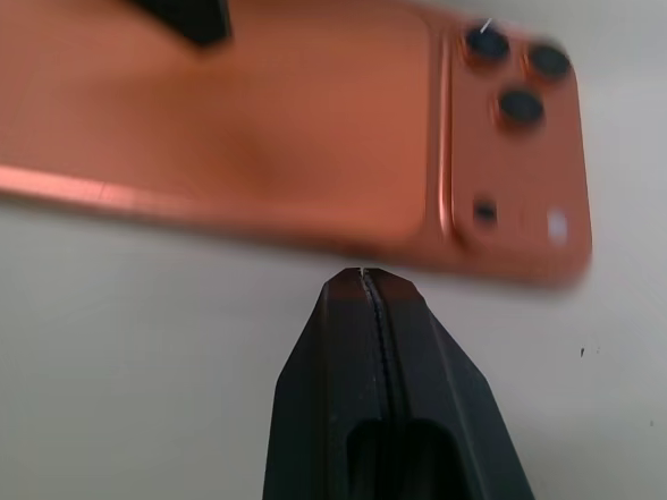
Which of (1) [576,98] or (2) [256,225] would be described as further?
(1) [576,98]

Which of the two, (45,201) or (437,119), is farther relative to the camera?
(437,119)

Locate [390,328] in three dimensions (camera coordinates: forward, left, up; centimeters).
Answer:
(6.8, -0.9, -1.2)

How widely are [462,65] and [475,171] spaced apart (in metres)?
0.03

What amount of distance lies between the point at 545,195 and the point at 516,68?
3.6 cm

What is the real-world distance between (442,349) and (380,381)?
0.036 feet

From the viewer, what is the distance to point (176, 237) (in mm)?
90

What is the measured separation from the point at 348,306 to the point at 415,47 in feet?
0.26

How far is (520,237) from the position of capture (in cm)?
10.6

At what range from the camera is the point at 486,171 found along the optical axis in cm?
10.8

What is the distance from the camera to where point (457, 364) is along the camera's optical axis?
0.07 m

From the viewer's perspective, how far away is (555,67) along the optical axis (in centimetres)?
12.8

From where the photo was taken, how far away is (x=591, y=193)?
0.12 m

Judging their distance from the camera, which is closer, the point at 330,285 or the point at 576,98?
the point at 330,285

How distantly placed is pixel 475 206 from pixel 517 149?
2.1 centimetres

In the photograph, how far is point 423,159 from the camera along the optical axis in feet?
0.34

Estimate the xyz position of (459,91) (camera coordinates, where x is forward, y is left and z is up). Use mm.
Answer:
(114, -32, 40)

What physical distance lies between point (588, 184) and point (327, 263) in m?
0.08

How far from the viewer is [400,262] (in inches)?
3.92

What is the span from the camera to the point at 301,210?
0.304 feet

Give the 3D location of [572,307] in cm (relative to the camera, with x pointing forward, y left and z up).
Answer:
(11.1, -5.9, -1.4)
